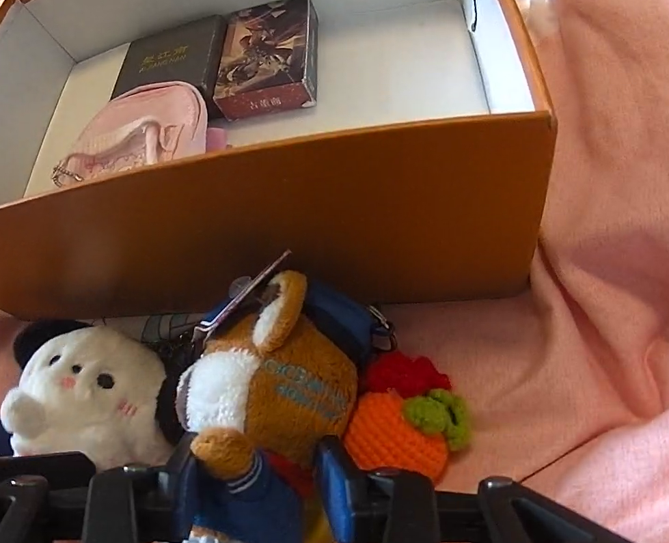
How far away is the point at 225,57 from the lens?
1.008ft

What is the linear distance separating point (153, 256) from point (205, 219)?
0.041 metres

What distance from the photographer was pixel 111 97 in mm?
309

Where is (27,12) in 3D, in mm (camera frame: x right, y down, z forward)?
(-219, -203, 298)

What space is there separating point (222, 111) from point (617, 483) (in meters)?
0.280

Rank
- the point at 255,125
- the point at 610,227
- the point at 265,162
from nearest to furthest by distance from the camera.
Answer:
the point at 265,162
the point at 610,227
the point at 255,125

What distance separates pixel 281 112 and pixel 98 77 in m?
0.152

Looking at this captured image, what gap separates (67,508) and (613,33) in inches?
11.11

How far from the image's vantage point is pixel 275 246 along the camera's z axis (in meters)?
0.192

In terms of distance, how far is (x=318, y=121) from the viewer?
292 mm

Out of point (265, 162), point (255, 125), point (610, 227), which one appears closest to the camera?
point (265, 162)

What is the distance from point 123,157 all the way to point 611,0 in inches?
10.60

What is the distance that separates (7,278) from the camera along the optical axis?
22.4 cm

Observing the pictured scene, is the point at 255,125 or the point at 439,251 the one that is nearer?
the point at 439,251

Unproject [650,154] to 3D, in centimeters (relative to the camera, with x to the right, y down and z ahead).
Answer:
(13.2, -5.1, 17.9)

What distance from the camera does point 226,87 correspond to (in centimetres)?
29.2

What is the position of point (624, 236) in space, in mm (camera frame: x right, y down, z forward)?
(115, -16, 179)

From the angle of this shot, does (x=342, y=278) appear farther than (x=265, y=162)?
Yes

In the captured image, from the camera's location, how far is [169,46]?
315mm

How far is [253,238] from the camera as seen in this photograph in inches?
7.40

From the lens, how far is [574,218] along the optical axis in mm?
199

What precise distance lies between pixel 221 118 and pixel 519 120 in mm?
226

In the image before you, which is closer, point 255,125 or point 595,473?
point 595,473
